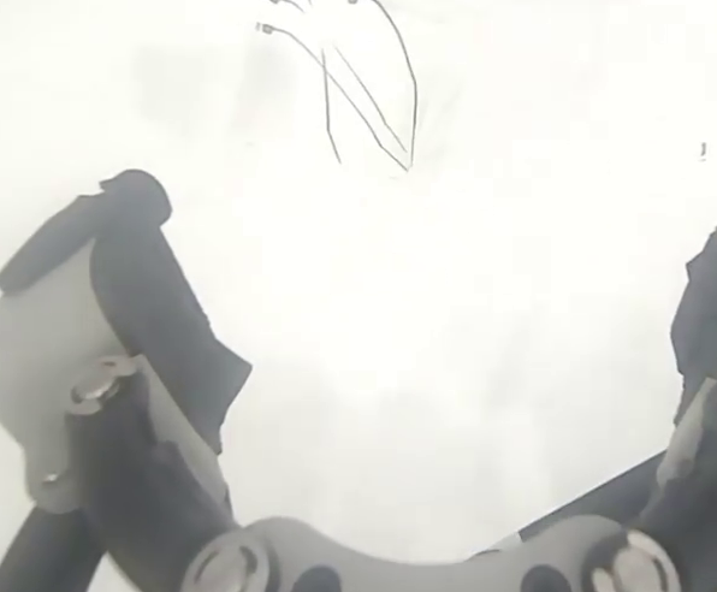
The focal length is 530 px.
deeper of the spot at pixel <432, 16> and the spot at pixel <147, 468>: the spot at pixel <432, 16>
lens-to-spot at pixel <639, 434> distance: 37.7 cm
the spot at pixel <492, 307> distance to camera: 32.2 cm
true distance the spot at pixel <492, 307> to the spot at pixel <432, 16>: 17.0 cm
